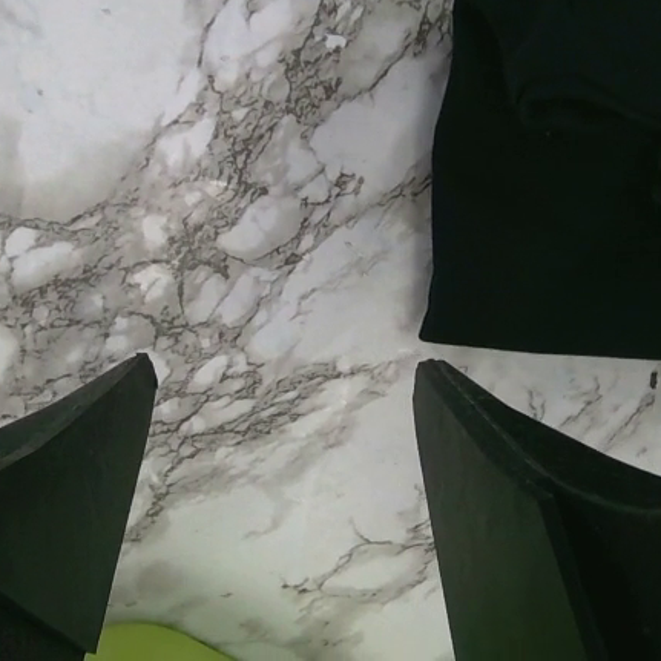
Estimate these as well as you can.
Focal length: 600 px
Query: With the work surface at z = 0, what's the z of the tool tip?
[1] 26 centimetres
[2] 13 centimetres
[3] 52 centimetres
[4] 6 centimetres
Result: [2]
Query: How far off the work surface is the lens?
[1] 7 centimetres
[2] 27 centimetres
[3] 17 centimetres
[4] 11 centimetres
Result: [2]
